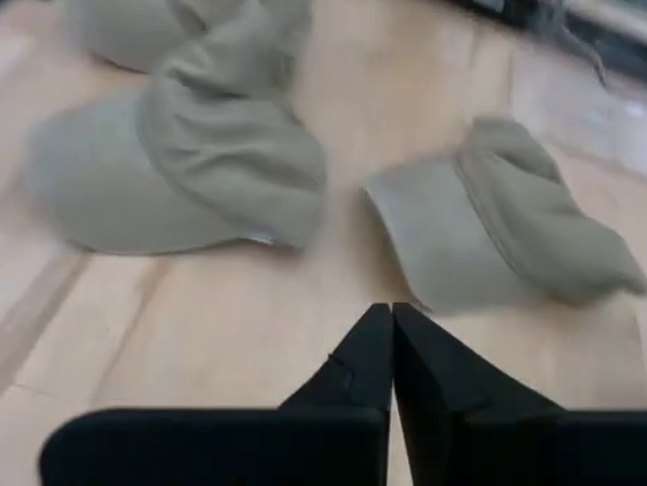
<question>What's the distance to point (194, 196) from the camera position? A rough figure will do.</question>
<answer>12 inches</answer>
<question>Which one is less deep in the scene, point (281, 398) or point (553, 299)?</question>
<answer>point (281, 398)</answer>
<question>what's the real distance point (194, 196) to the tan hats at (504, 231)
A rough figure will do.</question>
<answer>8 inches</answer>
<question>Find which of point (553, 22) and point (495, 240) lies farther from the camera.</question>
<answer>point (553, 22)</answer>
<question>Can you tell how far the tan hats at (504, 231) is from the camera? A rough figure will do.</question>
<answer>12 inches</answer>
